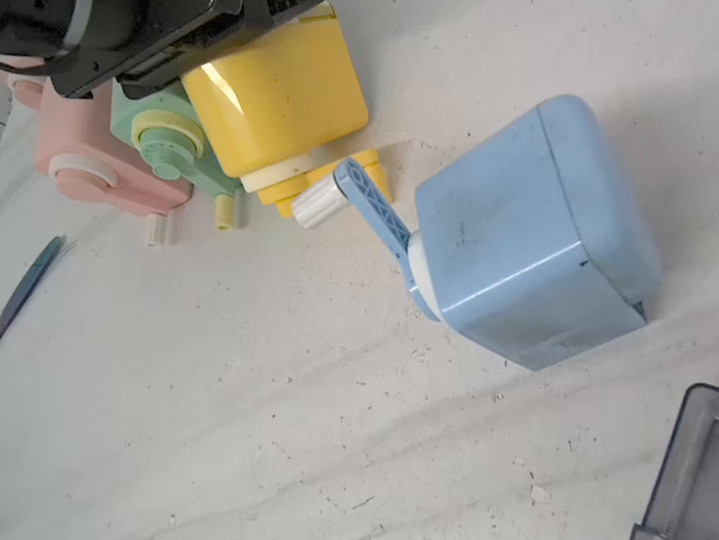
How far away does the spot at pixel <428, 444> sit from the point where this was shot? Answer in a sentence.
The camera's distance to the spot at pixel <428, 444> comes out to 25.5cm.

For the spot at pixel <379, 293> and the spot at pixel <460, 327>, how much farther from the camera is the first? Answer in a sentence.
Seen from the camera, the spot at pixel <379, 293> lies further off than the spot at pixel <460, 327> by about 12.1cm.

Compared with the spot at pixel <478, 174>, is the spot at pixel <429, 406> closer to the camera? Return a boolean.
false

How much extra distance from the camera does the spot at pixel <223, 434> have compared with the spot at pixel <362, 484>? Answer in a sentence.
The additional distance from the camera to the spot at pixel <223, 434>, beyond the spot at pixel <362, 484>, is 7.3cm.

